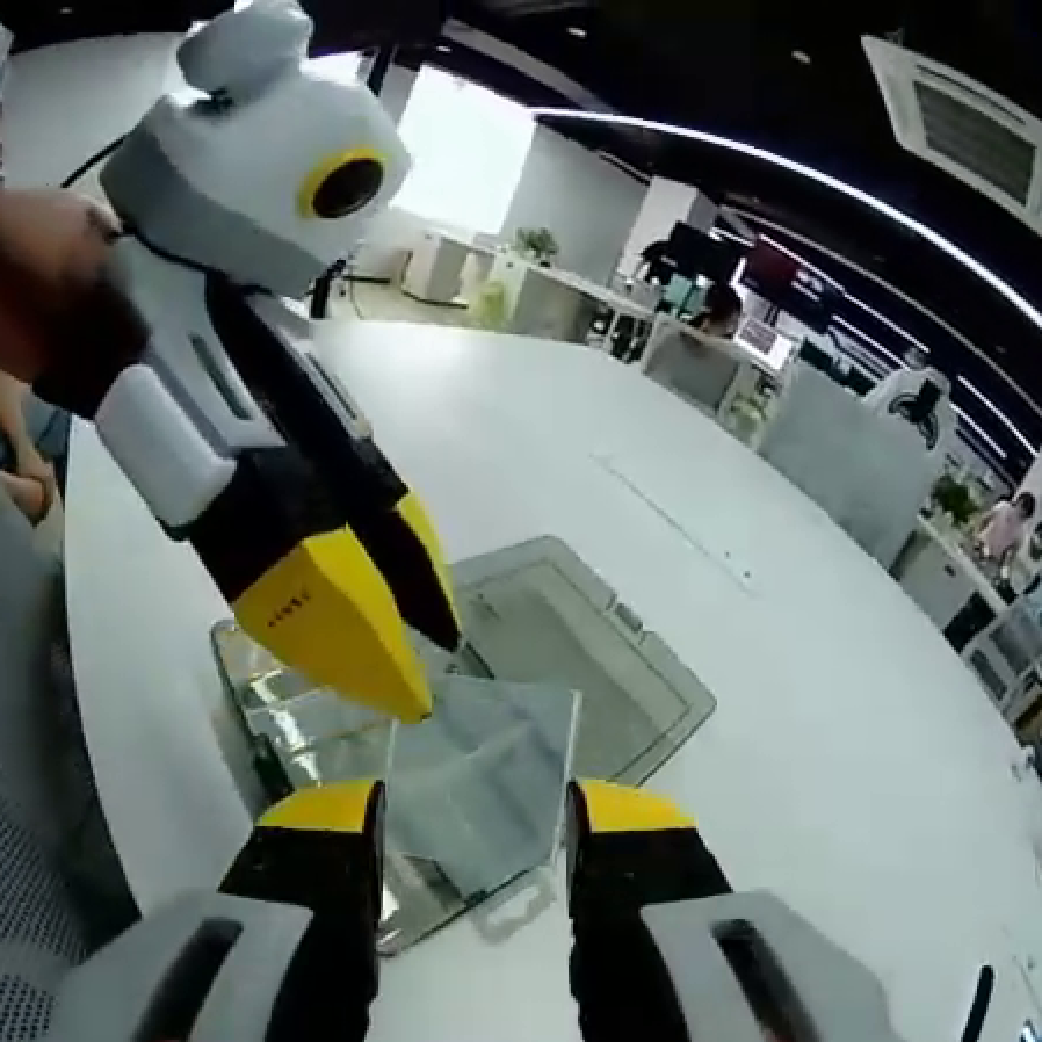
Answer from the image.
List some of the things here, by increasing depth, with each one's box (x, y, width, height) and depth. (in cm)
computer monitor: [668, 223, 75, 60], 297.7 cm
computer monitor: [661, 274, 35, 42], 332.2 cm
green potted plant: [515, 227, 44, 40], 374.7 cm
white cabinet: [401, 230, 70, 74], 398.9 cm

